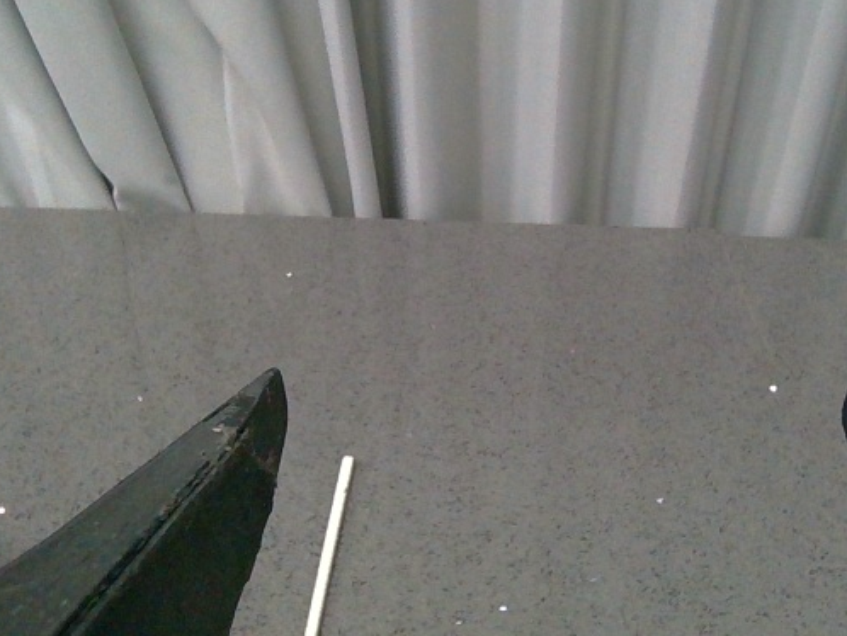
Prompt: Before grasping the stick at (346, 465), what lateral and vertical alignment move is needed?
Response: Shift 10.6 cm to the left and 27.9 cm down.

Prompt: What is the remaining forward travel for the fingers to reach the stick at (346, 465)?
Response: 23.0 cm from the fingertips.

